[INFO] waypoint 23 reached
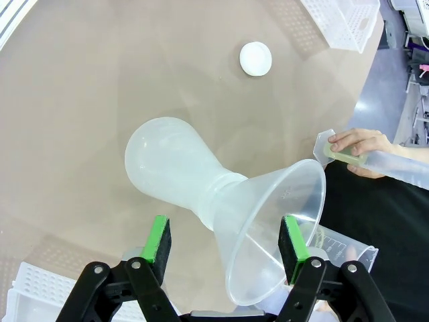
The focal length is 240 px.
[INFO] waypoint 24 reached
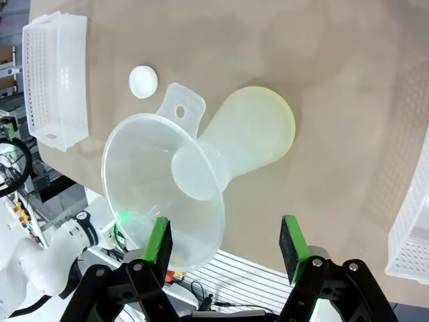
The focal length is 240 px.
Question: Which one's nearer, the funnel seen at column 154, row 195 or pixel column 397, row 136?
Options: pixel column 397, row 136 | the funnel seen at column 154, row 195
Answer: the funnel seen at column 154, row 195

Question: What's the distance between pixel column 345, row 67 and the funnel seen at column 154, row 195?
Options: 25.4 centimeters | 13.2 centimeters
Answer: 25.4 centimeters

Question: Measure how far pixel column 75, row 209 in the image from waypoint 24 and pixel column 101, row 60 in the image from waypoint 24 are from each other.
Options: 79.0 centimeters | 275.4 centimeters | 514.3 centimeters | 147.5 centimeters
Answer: 275.4 centimeters

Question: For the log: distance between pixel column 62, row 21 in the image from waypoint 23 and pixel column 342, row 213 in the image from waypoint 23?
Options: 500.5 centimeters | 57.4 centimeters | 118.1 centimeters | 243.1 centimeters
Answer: 57.4 centimeters

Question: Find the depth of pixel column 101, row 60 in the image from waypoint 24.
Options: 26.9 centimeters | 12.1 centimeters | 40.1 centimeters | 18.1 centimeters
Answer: 40.1 centimeters

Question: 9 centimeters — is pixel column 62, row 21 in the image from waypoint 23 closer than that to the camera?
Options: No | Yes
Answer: No

